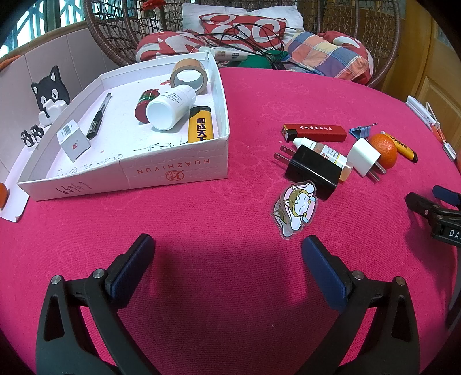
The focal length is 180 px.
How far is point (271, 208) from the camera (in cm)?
12.9
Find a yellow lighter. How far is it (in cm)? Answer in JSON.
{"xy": [199, 128], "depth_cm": 15.9}
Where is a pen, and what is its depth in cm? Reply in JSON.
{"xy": [98, 117], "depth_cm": 19.6}
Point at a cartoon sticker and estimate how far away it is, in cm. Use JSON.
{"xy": [295, 208], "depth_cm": 11.2}
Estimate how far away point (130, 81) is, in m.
0.285
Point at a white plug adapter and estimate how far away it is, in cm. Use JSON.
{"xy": [364, 157], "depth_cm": 13.2}
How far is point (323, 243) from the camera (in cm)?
11.2
